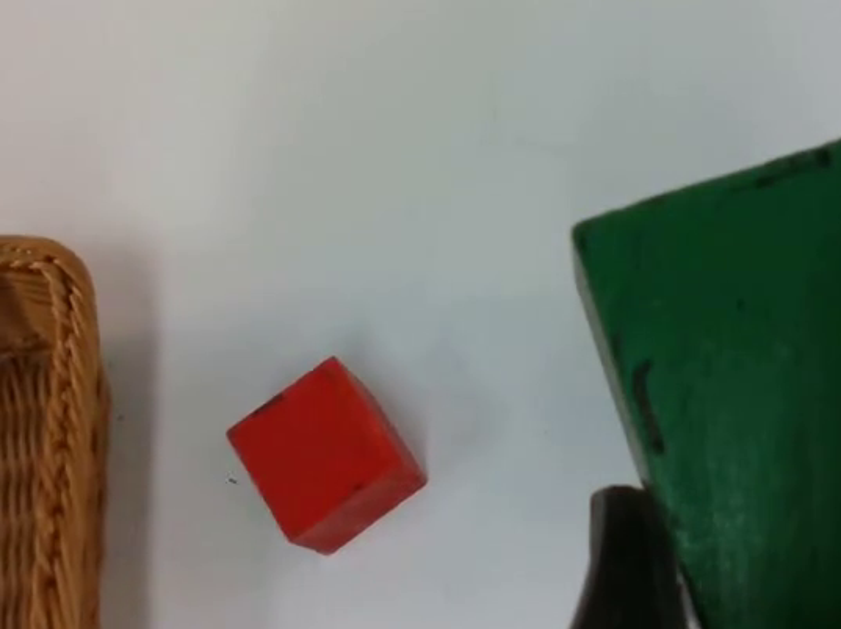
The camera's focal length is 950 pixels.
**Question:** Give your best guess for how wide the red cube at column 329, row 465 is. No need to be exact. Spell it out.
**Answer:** Fifty-one millimetres.

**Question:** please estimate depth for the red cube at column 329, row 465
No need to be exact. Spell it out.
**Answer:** Three hundred forty-five millimetres.

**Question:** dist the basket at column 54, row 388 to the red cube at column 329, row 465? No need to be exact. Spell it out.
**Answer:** One hundred six millimetres.

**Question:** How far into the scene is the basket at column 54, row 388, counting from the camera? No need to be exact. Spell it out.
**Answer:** Three hundred fifty-five millimetres.

